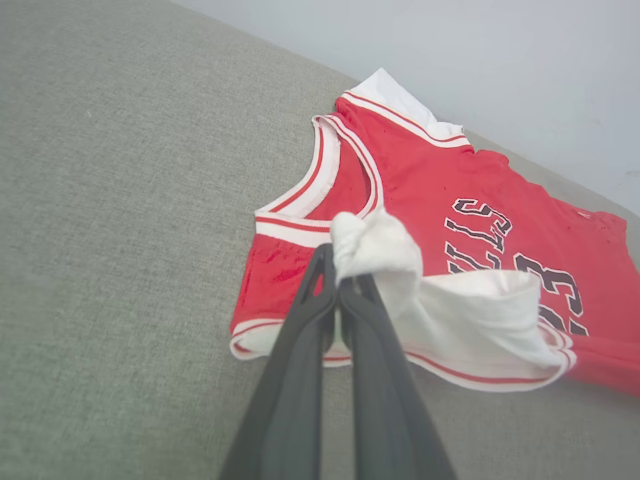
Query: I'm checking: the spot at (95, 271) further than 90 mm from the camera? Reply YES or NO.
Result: YES
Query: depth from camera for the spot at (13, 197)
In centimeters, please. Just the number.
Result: 18.9
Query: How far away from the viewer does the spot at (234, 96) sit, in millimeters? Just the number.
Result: 302
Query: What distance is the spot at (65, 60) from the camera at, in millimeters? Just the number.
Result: 264
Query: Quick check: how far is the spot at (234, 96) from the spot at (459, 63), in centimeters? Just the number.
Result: 45.8
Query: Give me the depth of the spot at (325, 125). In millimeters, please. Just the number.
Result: 317
